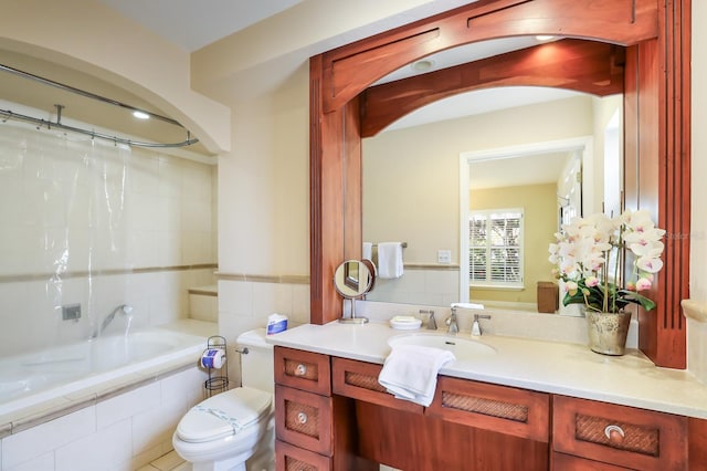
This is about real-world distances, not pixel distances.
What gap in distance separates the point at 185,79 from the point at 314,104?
0.93 metres

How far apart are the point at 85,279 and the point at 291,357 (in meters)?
1.97

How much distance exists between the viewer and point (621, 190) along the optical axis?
1.35 m

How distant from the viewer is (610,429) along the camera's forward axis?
3.04 ft

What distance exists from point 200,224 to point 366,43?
283 cm

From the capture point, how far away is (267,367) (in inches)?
76.5

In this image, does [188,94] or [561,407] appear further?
[188,94]

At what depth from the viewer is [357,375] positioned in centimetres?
132

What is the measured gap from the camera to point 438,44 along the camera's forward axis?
1464 mm

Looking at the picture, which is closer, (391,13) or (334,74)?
(391,13)

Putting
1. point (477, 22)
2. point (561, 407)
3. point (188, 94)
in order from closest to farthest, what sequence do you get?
point (561, 407) → point (477, 22) → point (188, 94)

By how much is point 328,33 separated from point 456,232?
1171 millimetres

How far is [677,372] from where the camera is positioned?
3.48 feet

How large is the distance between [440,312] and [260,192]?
4.43ft

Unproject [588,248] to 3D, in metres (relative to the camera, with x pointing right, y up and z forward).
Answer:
(0.85, -0.05, 1.21)

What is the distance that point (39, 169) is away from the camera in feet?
7.75

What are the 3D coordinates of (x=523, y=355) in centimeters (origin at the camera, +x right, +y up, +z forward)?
(63, -45, 125)

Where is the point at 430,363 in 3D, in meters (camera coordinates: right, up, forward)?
(0.26, -0.43, 1.13)

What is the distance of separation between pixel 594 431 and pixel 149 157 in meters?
3.71

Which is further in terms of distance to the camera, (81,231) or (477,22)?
(81,231)

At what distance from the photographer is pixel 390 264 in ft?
6.16

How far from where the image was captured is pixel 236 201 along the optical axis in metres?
2.31

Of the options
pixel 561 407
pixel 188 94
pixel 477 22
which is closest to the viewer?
pixel 561 407
